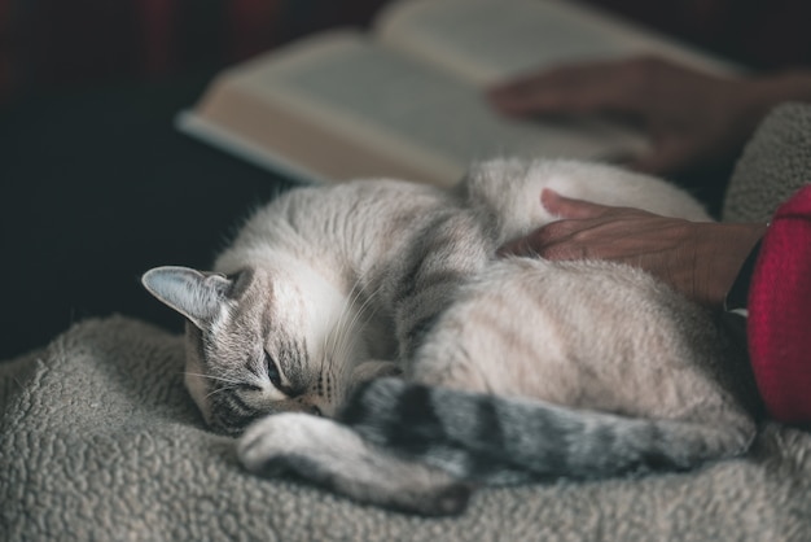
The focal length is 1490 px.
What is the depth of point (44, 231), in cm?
122.6
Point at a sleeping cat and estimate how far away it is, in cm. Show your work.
Pixel: (454, 341)
Opposite edges: (143, 279), (744, 377)
Apparent size = √((744 - 143)² + (377 - 279)²) = 609 px
True size ≈ 35.0 cm
Distance = focal length · true size / apparent size = 1490 · 35.0 / 609 = 85.6 cm
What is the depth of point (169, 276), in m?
0.951
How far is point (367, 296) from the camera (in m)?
1.019
